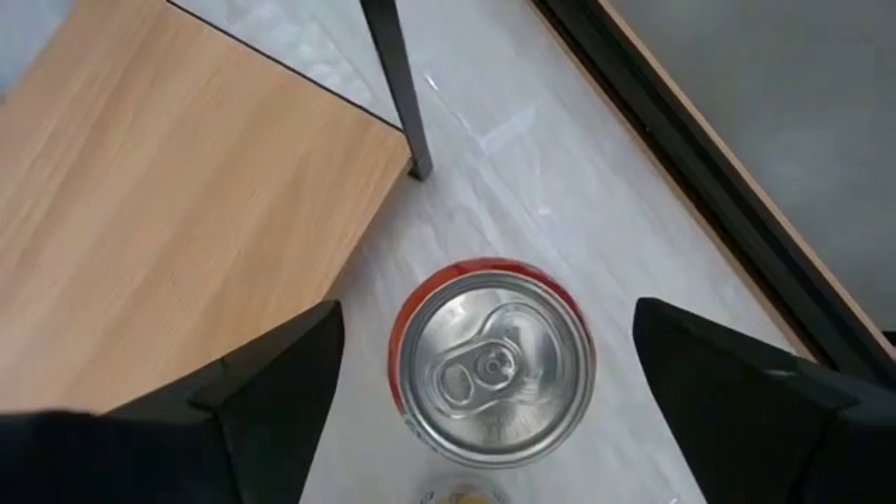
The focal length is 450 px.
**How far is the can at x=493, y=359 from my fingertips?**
2.4 cm.

